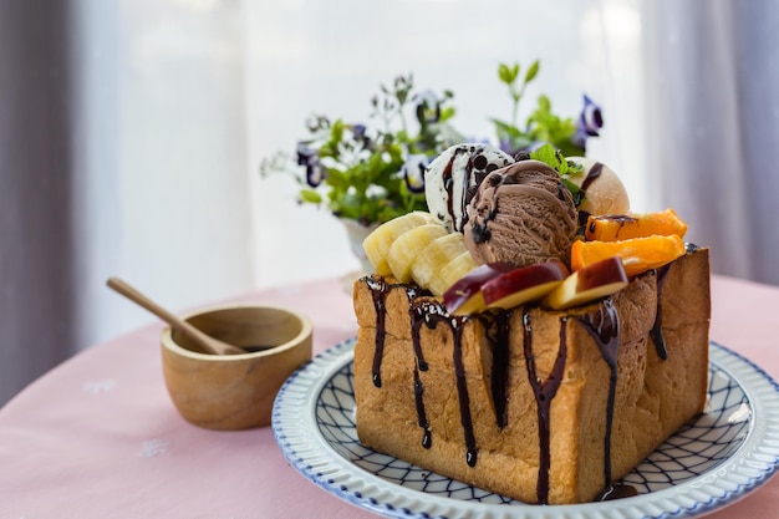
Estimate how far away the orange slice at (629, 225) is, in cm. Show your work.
Endpoints: (585, 229), (686, 224)
Actual size ~ 5.3 cm
Apparent size = sqrt((686 - 585)**2 + (229 - 224)**2) = 101 px
Focal length ~ 1520 px
Distance = focal length * actual size / apparent size = 1520 * 5.3 / 101 = 79.8 cm
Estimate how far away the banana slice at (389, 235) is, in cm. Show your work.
Endpoints: (372, 270), (431, 215)
Actual size ~ 4.3 cm
Apparent size = sqrt((431 - 372)**2 + (270 - 215)**2) = 81 px
Distance = focal length * actual size / apparent size = 1520 * 4.3 / 81 = 80.7 cm
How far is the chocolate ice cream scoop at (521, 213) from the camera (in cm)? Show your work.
Endpoints: (463, 228), (578, 228)
Actual size ~ 5.8 cm
Apparent size = 578 - 463 = 115 px
Distance = focal length * actual size / apparent size = 1520 * 5.8 / 115 = 76.7 cm
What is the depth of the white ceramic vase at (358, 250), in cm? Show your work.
Endpoints: (340, 218), (369, 274)
Actual size ~ 4.1 cm
Apparent size = sqrt((369 - 340)**2 + (274 - 218)**2) = 63 px
Distance = focal length * actual size / apparent size = 1520 * 4.1 / 63 = 98.9 cm
